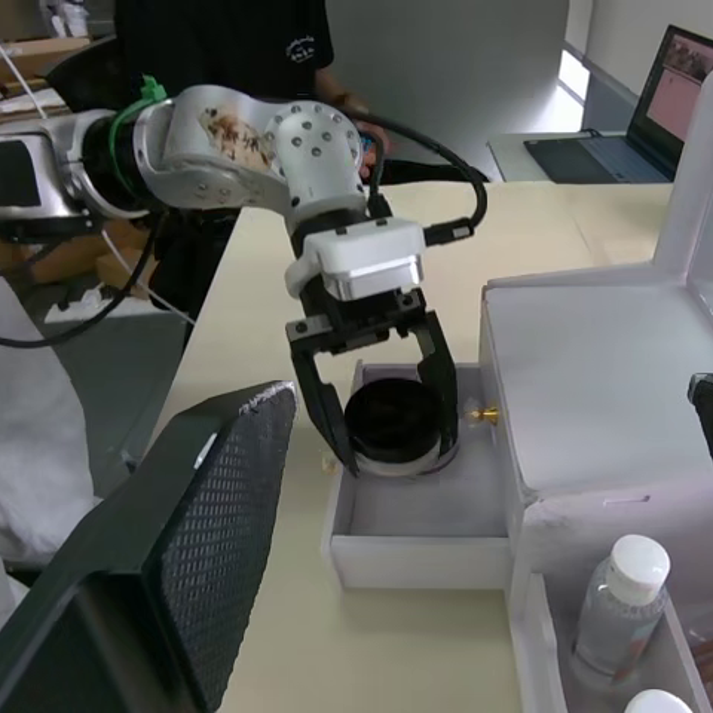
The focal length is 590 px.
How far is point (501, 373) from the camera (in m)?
0.318
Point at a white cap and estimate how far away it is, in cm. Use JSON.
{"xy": [639, 571], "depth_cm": 23.6}
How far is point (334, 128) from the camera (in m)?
0.320
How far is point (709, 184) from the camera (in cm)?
33.3
